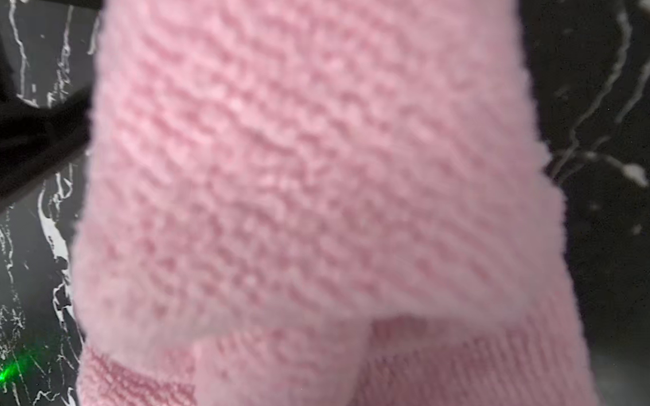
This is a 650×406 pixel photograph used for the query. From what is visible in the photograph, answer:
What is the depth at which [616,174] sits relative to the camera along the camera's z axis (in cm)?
8.9

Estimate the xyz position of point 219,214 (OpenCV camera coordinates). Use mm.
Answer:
(-14, 1, 50)

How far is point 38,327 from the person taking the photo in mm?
209

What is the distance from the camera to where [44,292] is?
197mm

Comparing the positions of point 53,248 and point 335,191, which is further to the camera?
point 53,248

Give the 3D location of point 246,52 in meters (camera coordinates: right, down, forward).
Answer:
(-0.010, -0.017, 0.046)

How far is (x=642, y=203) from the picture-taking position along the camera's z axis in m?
0.089

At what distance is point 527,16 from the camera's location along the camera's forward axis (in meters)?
0.086

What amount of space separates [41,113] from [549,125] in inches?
4.09

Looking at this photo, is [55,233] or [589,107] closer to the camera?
[589,107]

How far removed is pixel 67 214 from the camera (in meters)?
0.169

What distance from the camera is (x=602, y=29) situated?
83 millimetres

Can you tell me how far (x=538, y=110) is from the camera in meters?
0.090

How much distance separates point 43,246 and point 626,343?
22.9cm

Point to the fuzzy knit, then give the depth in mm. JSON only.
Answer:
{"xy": [299, 112], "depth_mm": 48}

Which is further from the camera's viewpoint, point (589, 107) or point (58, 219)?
point (58, 219)

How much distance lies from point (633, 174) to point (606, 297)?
26 millimetres

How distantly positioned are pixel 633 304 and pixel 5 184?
12.6cm
